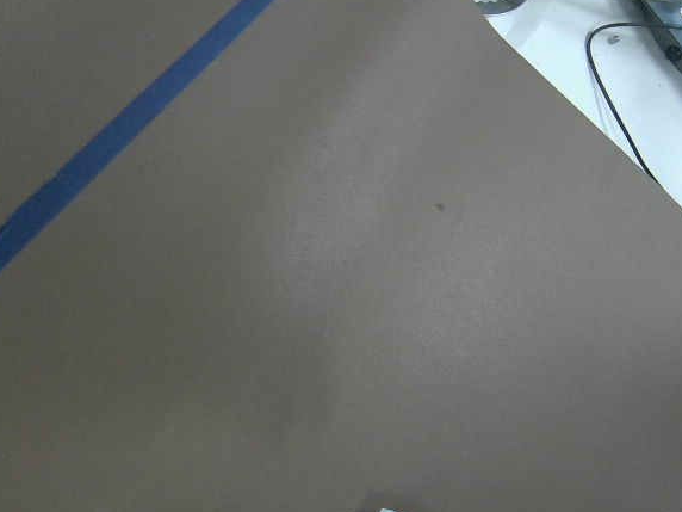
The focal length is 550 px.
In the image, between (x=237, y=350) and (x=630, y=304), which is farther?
(x=630, y=304)

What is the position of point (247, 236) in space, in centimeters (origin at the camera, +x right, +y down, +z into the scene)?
(-3.6, -0.7, 21.4)

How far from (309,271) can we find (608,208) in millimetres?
184

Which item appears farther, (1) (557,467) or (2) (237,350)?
(1) (557,467)

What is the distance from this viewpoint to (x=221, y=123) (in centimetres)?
22.2

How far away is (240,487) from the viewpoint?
7.43 inches

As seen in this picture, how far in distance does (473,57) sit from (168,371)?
0.721 ft

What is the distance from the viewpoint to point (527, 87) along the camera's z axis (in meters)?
0.304

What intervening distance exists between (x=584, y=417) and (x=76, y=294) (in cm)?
22.4

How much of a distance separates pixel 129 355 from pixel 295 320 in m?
0.060

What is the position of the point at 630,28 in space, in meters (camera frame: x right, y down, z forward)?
(0.289, -0.228, 0.549)

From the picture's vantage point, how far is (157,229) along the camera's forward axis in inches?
7.90

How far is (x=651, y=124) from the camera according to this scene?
0.520m

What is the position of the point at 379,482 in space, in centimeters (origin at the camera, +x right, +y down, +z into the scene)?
(1.5, 8.5, 20.9)

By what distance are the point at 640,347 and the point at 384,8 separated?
0.217 meters

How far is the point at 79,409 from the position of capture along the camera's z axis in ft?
0.575

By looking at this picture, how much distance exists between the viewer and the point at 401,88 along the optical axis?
26.7 centimetres

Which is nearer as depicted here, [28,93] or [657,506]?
[28,93]

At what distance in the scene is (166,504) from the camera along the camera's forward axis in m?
0.178

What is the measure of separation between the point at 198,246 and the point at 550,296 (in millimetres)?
169

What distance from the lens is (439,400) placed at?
0.752 ft

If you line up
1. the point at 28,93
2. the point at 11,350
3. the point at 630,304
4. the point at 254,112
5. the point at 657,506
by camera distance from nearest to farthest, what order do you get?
the point at 11,350, the point at 28,93, the point at 254,112, the point at 657,506, the point at 630,304

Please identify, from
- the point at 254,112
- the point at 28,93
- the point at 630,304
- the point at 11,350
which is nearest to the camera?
the point at 11,350
